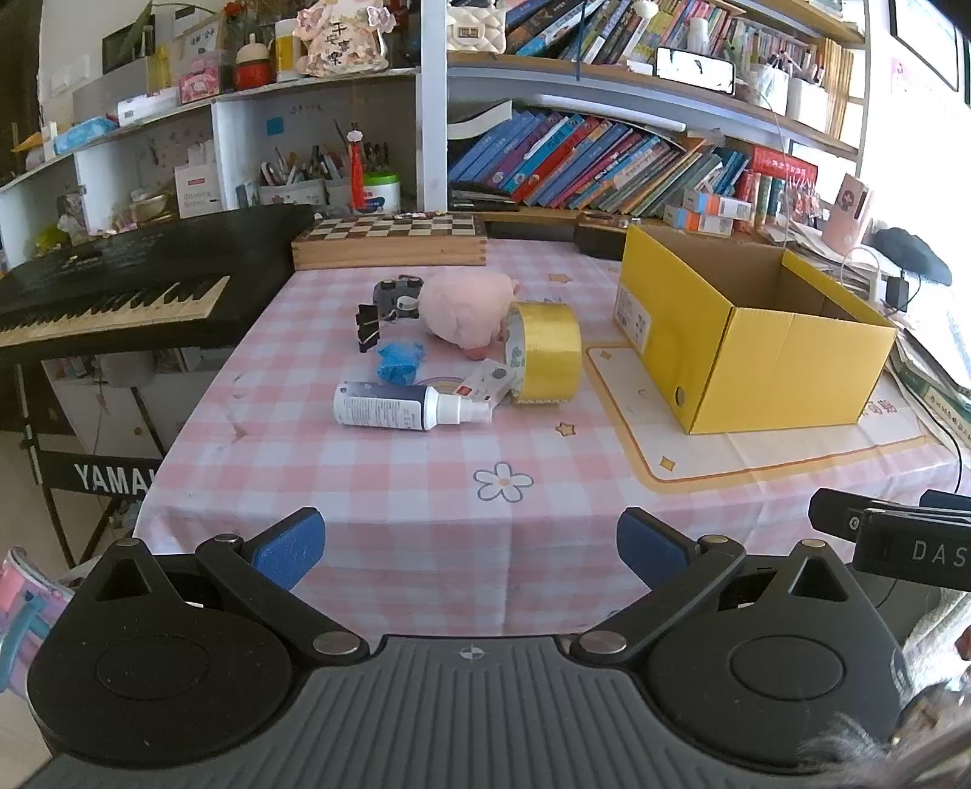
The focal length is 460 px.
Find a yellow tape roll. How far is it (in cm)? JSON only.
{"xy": [547, 353], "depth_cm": 32.2}
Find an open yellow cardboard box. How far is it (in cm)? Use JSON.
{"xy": [752, 341], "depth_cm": 29.3}
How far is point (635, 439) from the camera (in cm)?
34.3
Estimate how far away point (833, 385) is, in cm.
32.3
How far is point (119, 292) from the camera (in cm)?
56.4
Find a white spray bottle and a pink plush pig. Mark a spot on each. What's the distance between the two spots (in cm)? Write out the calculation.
White spray bottle: pixel (395, 409), depth ≈ 33.0 cm
Pink plush pig: pixel (463, 306), depth ≈ 40.2 cm
Gap across the image ≈ 10.4 cm
Depth gap = 40.2 - 33.0 = 7.2 cm
Distance = sqrt(gap across the image^2 + depth gap^2) = sqrt(10.4^2 + 7.2^2) = 12.6 cm
